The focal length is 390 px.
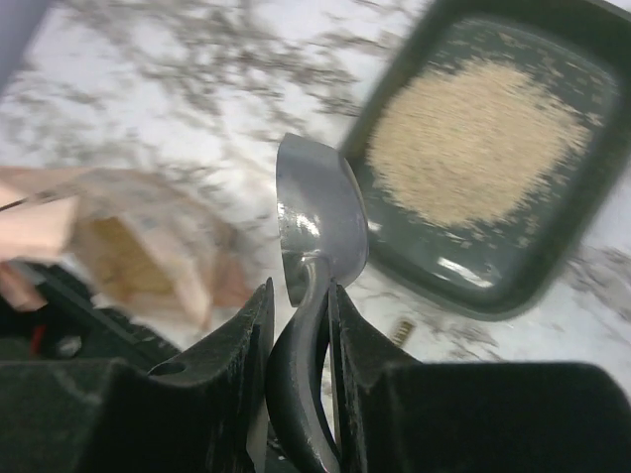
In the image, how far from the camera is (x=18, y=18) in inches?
24.17

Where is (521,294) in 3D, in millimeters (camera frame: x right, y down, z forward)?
(213, 59, 397)

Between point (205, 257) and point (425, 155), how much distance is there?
0.922 feet

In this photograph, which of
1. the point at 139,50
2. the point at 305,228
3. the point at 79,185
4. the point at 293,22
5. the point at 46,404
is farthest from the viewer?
the point at 139,50

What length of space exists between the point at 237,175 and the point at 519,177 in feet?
1.142

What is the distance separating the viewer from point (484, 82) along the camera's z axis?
0.465 meters

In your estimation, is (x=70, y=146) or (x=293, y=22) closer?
(x=293, y=22)

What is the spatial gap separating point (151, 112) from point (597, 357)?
641 millimetres

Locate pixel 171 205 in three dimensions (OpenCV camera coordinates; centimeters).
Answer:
(-14.8, -3.2, 40.1)

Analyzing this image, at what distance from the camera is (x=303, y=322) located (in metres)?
0.124

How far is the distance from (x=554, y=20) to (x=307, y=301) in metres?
0.490

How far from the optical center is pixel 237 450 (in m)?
0.077

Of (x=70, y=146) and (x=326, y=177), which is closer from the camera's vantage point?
(x=326, y=177)

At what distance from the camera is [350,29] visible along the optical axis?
1.688 feet

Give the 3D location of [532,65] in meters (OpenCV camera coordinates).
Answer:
(0.258, -0.203, 0.457)

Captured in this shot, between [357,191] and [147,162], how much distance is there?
460mm

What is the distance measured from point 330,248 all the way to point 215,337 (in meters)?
0.081

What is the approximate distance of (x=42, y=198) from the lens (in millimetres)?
312

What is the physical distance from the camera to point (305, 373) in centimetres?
10.8

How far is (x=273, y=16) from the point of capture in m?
0.540

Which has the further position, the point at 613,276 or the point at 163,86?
the point at 163,86

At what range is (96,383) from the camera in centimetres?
3.5

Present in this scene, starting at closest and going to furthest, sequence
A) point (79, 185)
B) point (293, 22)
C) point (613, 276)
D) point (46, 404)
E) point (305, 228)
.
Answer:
point (46, 404), point (305, 228), point (79, 185), point (613, 276), point (293, 22)
